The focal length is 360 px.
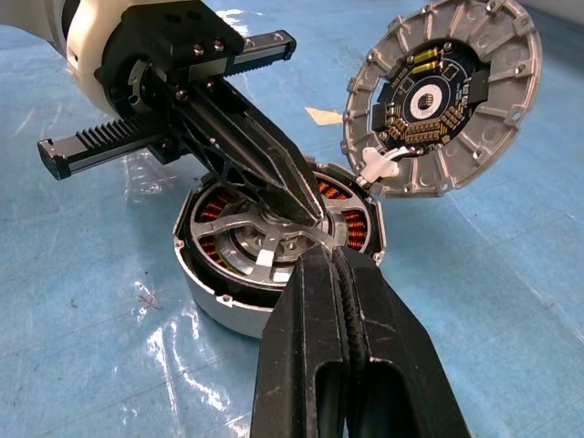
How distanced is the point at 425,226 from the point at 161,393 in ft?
0.515

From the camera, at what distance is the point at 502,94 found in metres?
0.125

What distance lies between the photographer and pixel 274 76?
31.7 centimetres

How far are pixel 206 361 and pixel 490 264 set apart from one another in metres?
0.150

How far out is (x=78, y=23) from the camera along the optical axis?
13.0 cm

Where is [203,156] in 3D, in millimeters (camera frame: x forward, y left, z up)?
(146, 34, 27)

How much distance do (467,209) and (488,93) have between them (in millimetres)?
97

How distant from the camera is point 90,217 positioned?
198 millimetres

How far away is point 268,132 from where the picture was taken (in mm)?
139

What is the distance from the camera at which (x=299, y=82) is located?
311 mm

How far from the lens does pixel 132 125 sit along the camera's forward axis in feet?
0.463

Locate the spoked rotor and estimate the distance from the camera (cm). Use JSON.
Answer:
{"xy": [258, 241], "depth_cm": 14.9}

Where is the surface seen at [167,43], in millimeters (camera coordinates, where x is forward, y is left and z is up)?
(122, 42, 63)

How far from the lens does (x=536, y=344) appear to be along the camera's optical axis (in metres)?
0.159

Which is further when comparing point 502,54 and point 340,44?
point 340,44

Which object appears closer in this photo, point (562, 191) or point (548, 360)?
point (548, 360)

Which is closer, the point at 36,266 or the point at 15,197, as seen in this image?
the point at 36,266

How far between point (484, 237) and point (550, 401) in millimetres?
85
